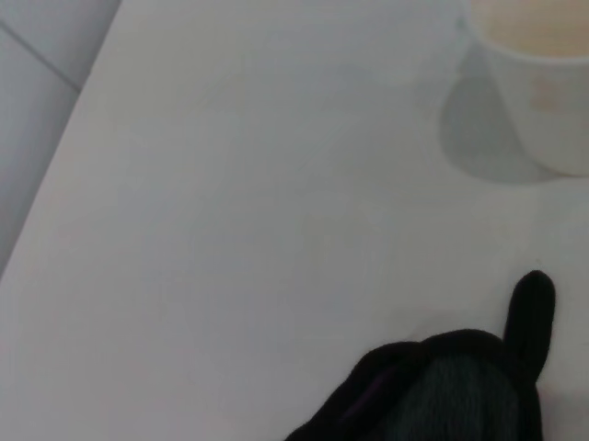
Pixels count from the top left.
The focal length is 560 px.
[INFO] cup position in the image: <543, 92>
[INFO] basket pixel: not in this picture
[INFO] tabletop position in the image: <231, 229>
